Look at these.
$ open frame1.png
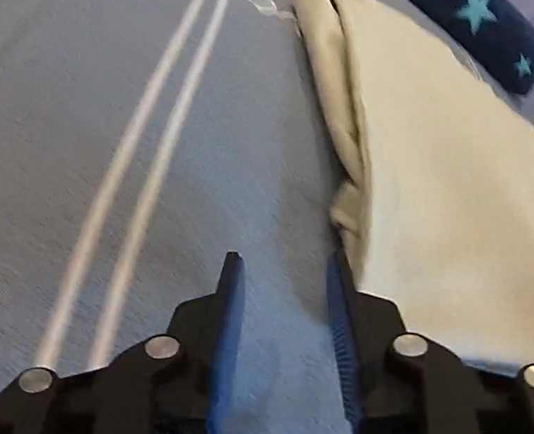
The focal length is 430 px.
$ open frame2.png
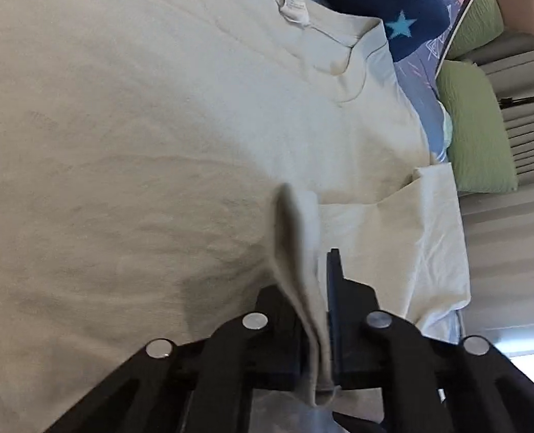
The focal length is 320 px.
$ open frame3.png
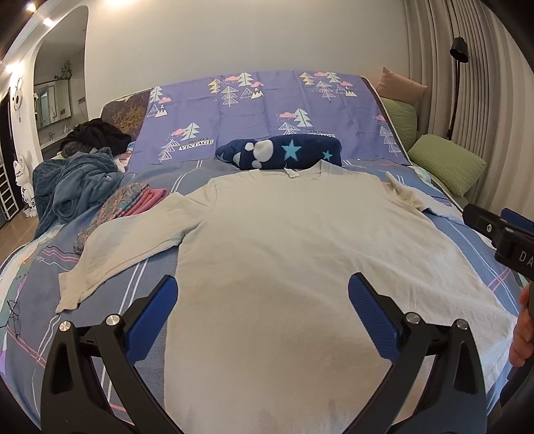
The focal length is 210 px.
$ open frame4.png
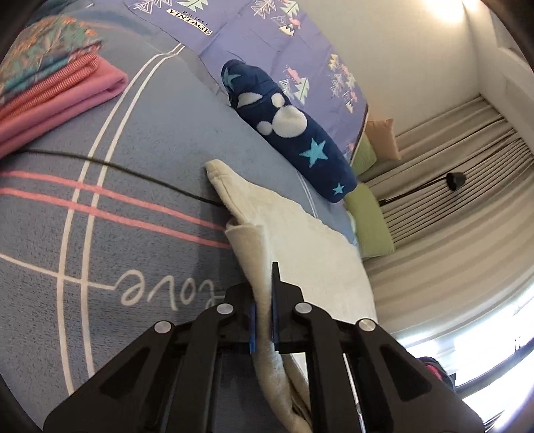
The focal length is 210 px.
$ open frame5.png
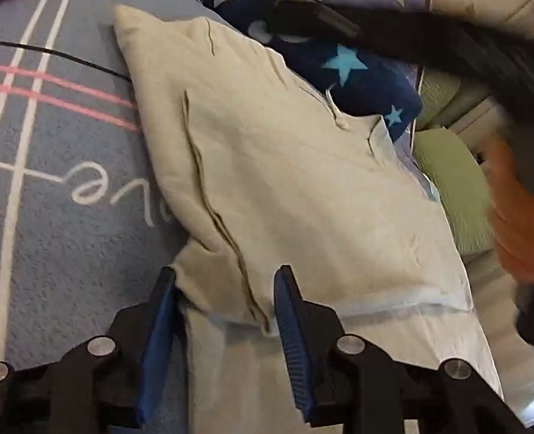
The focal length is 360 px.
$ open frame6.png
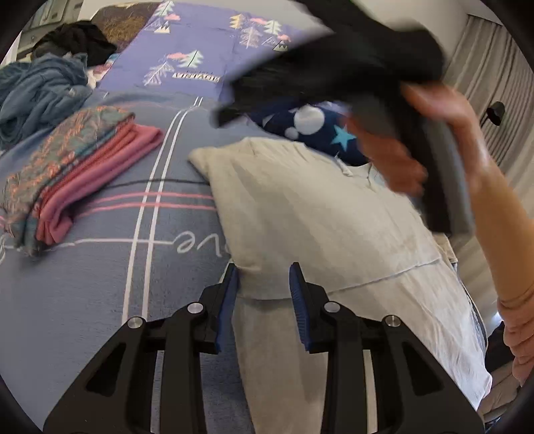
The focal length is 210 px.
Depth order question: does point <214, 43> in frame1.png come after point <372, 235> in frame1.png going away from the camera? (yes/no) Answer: yes
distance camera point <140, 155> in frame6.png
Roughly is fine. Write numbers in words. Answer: eight inches
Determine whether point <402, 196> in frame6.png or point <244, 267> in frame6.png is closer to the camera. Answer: point <244, 267> in frame6.png
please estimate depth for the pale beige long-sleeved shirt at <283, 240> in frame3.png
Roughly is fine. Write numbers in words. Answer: eleven inches
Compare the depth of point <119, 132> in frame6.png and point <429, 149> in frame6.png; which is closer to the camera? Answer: point <429, 149> in frame6.png
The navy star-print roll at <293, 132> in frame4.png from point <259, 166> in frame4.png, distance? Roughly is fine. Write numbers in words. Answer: five inches
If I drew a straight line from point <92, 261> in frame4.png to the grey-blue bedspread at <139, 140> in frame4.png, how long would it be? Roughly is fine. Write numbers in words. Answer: four inches
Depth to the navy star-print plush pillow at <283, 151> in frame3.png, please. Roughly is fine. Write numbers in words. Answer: twenty-one inches
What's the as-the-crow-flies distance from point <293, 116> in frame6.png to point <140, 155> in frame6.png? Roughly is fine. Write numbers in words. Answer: twelve inches
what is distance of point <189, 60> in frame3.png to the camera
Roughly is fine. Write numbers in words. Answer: forty-one inches
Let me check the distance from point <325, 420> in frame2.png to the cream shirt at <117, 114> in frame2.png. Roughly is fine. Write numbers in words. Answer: six inches
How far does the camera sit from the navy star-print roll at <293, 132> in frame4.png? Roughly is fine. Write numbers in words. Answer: fourteen inches
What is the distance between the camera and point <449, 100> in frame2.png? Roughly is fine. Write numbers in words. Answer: thirty-seven inches
